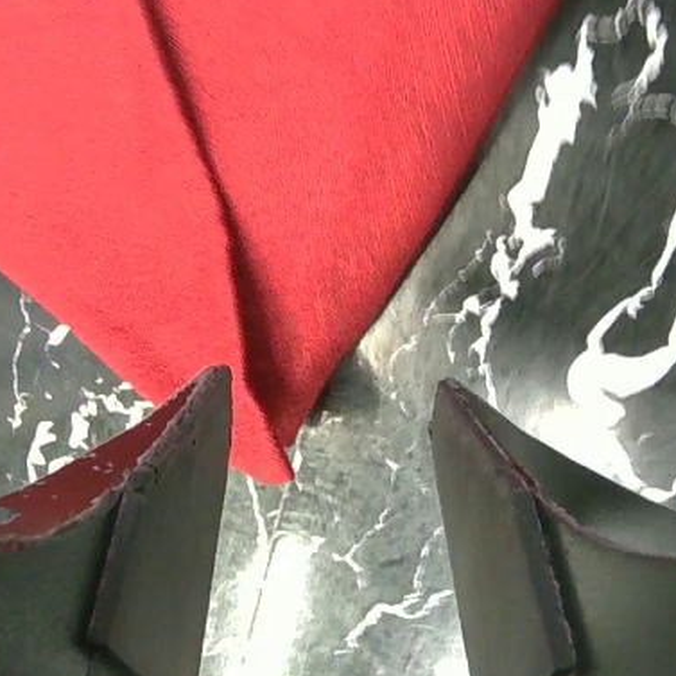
[request] Say whether the arm needs to shift left or right to align with the cloth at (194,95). Tell me briefly.
[reply] The answer is left.
[request] What is the remaining forward travel for the fingers to reach the cloth? Tell me briefly.
[reply] 8.8 centimetres or so.
